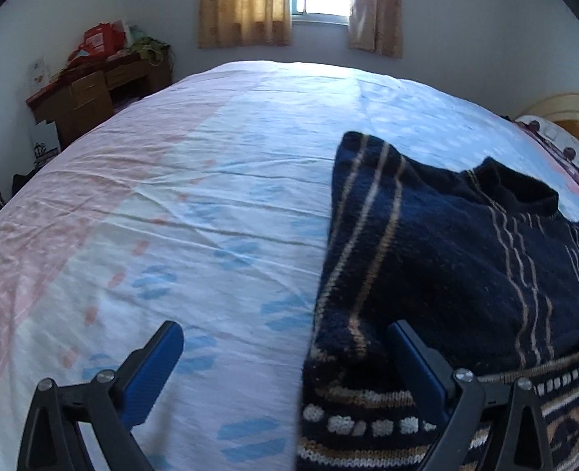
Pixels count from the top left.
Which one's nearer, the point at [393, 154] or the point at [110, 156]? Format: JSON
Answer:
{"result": "point at [393, 154]"}
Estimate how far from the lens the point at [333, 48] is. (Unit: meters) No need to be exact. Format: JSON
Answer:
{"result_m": 1.53}
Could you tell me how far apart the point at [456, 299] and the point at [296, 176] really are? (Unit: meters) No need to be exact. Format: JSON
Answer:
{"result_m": 0.17}
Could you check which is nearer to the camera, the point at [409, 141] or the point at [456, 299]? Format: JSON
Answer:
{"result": "point at [456, 299]"}
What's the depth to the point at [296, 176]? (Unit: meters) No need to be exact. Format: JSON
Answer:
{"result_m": 0.23}
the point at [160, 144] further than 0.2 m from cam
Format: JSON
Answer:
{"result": true}
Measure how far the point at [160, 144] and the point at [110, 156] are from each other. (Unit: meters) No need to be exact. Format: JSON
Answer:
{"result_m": 0.08}
